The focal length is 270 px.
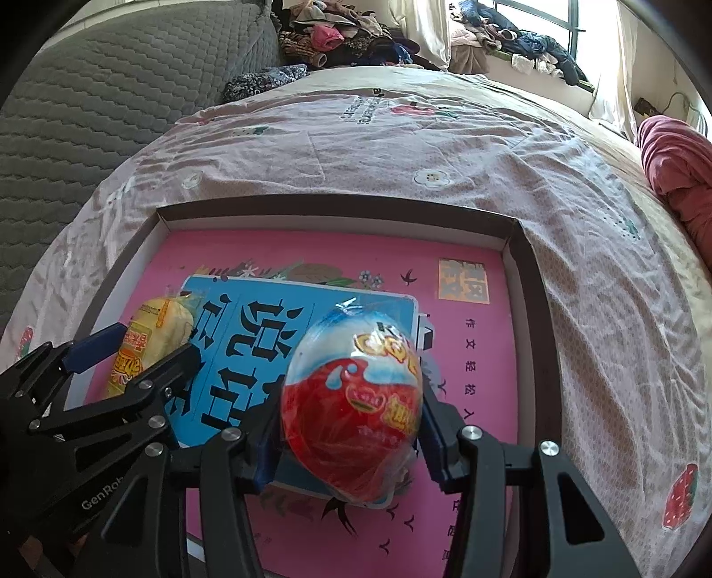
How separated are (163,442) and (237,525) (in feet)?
0.171

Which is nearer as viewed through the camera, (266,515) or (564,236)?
(266,515)

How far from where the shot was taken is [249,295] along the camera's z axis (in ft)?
0.543

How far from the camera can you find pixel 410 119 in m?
0.315

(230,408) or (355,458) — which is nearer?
(355,458)

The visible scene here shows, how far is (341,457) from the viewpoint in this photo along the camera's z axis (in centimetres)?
7.0

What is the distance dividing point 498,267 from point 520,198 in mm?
96

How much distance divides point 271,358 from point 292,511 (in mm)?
81

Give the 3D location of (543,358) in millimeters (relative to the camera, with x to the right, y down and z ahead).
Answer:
(92, 23, 108)

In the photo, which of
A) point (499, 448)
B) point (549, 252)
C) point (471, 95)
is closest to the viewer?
point (499, 448)

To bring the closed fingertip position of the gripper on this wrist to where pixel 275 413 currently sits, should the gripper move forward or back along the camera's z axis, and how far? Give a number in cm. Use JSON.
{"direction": "back", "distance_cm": 4.3}

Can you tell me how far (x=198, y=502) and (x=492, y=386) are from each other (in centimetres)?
16.5

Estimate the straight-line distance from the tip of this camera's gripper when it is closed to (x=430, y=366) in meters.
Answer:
0.039

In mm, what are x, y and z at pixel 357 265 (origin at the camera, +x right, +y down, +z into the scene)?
(2, -29, 172)

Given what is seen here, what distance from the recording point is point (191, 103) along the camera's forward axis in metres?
0.570

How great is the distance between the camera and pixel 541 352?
0.364 ft

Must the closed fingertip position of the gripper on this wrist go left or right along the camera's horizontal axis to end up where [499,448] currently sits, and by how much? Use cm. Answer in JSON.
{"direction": "right", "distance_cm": 4.1}

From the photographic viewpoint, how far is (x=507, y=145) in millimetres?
260

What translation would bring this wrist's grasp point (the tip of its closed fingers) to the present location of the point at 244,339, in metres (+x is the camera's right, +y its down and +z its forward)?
(-0.064, -0.020, 0.019)

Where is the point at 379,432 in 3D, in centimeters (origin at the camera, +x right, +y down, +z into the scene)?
(0.7, 3.4, 7.0)

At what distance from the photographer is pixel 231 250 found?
191 mm

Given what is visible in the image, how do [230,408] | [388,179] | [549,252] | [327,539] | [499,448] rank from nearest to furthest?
[499,448] < [327,539] < [230,408] < [549,252] < [388,179]

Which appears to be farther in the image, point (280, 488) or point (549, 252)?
point (549, 252)

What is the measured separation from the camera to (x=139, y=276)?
18.6 centimetres

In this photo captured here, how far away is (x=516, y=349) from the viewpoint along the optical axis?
0.131 meters

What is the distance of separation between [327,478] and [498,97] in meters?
0.952

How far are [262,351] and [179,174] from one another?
1.033 ft
